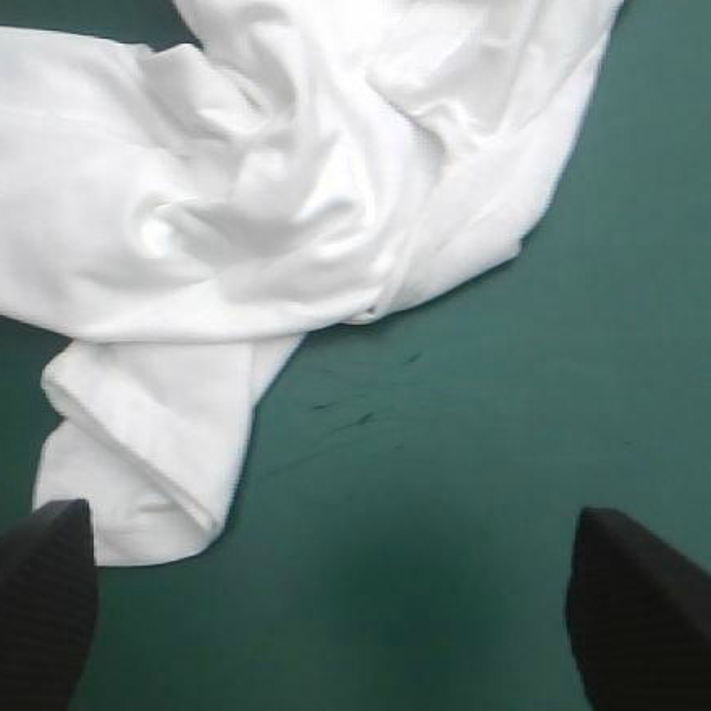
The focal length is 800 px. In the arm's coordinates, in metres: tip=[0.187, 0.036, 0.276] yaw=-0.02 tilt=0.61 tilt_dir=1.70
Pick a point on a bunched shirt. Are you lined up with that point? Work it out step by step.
Bunched shirt: pixel (246, 209)
Spot straight below the gripper: (377, 552)
Error right in the image ~ -0.055 m
Error up in the image ~ 0.137 m
Image right, in the arm's axes = (cos(yaw), sin(yaw)) = (cos(-0.02), sin(-0.02)) = (1.000, -0.020)
Image up, in the arm's axes = (-sin(yaw), cos(yaw)) = (0.020, 1.000)
Move = error right * image right + error up * image up = -0.055 * (1.000, -0.020) + 0.137 * (0.020, 1.000) = (-0.052, 0.138) m
New position = tip + move = (0.187, 0.036) + (-0.052, 0.138) = (0.135, 0.174) m
Distance to move = sqrt((-0.052)**2 + 0.138**2) = 0.147 m
Lined up (within 0.02 m)? 0.147 >= 0.02, so no
